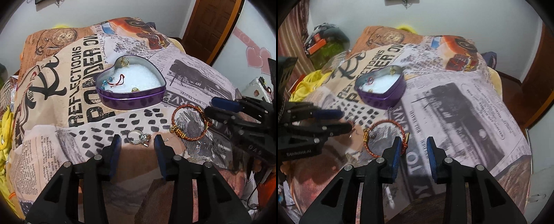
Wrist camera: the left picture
the purple heart-shaped tin at pixel (131, 102) ↔ the surface at (55, 126) distance ... 108 mm
point-to-point distance the surface at (141, 169)–the blanket at pixel (69, 96) ... 155 mm
the blanket at pixel (69, 96) depth from viewpoint ... 149 mm
depth to the surface at (201, 75) ... 207 mm
